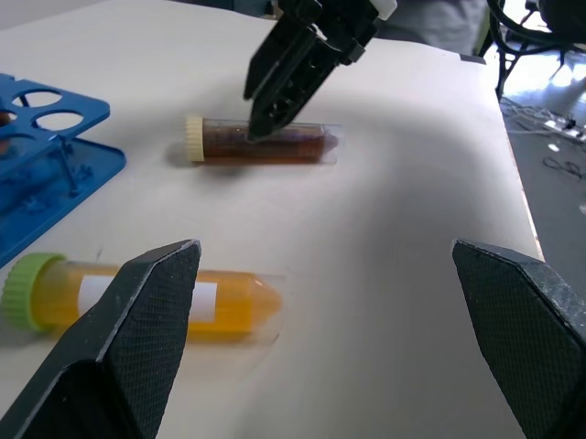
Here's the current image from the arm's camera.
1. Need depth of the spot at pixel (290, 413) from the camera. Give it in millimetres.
144
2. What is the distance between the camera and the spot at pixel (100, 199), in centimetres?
23.4
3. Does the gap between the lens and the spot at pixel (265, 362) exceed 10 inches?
No
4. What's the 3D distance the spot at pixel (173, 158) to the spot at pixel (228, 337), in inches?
6.2
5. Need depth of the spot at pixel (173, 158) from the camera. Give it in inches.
10.7
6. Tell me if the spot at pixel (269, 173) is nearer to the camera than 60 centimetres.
Yes
